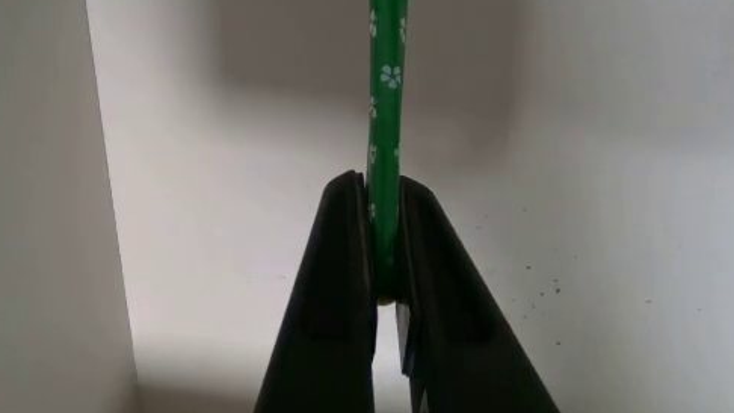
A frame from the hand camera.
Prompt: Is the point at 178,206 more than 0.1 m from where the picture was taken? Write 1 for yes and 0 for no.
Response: 1

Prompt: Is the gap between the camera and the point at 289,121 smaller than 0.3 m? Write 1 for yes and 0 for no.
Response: 1

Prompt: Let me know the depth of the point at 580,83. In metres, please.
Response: 0.156 m

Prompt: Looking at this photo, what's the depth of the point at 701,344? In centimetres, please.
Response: 18.4 cm

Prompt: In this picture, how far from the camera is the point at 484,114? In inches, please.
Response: 6.3 in

